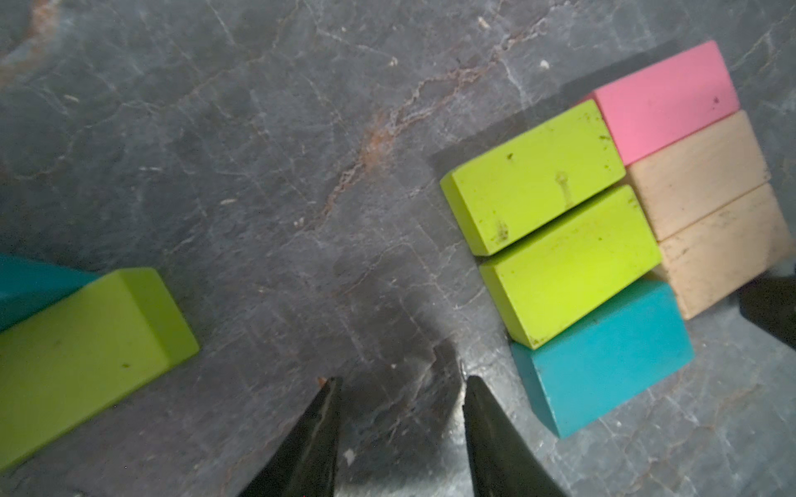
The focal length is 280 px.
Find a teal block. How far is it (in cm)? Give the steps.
Location: (628, 344)
Edges: (528, 395), (681, 319)
Size in the image = sqrt((681 - 528)^2 + (395 - 319)^2) = 171 px
Physical size ≈ 6.2 cm
Depth = focal length * physical size / size in the image = 280 * 6.2 / 171 = 10.2 cm
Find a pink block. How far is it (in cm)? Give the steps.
Location: (678, 95)
Edges: (648, 67), (683, 137)
Size in the image = sqrt((683 - 648)^2 + (137 - 67)^2) = 78 px
Physical size ≈ 2.9 cm
Depth = focal length * physical size / size in the image = 280 * 2.9 / 78 = 10.4 cm
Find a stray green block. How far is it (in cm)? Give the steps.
Location: (510, 190)
Edges: (513, 138), (554, 217)
Size in the image = sqrt((554 - 513)^2 + (217 - 138)^2) = 89 px
Physical size ≈ 2.9 cm
Depth = focal length * physical size / size in the image = 280 * 2.9 / 89 = 9.1 cm
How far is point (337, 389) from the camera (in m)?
0.091
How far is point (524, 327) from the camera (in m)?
0.093
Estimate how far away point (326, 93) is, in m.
0.101
